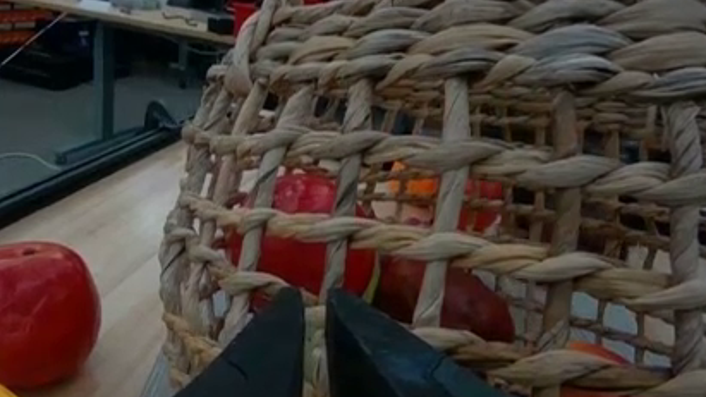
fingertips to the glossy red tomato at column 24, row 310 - 24 centimetres.
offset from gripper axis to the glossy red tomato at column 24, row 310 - 14 centimetres to the left and 9 centimetres down.
